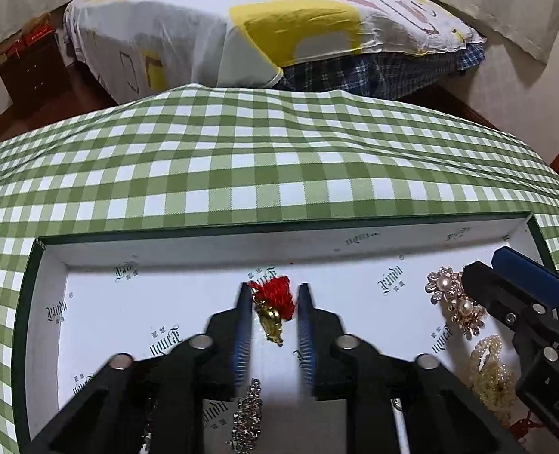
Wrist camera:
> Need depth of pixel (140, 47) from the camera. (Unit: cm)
35.7
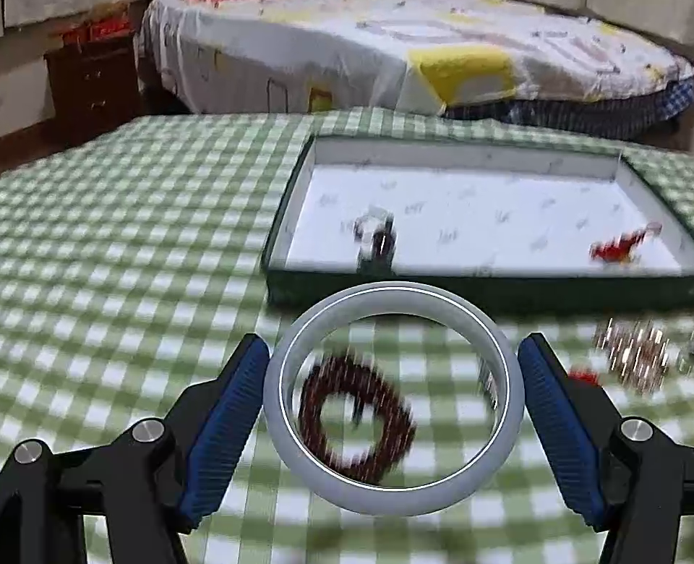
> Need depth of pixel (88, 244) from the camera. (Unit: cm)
33.9
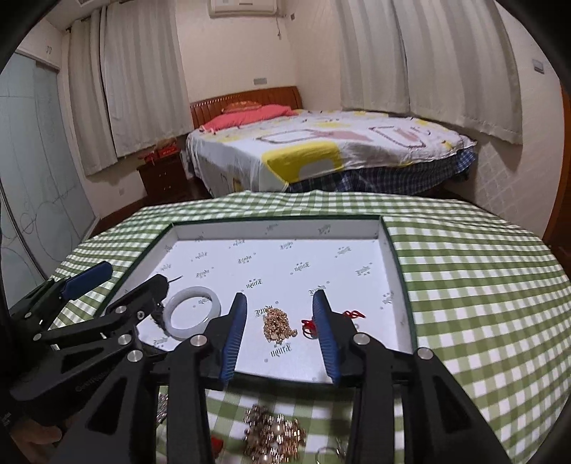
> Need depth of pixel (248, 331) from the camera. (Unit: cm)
19.7
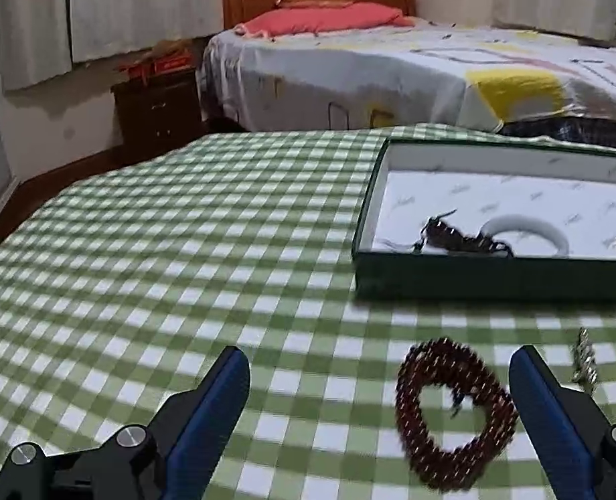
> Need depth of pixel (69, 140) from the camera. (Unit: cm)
216.5
